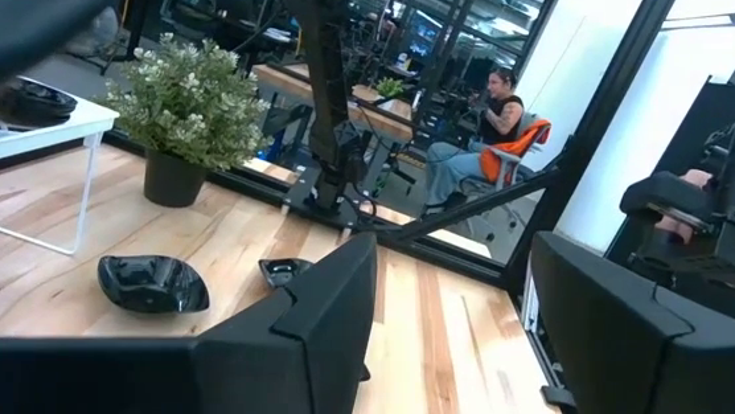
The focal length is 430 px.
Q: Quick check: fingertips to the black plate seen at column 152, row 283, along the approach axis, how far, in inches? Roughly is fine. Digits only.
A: 10
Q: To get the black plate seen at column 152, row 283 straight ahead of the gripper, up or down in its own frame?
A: down
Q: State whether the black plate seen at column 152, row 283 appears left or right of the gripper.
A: left
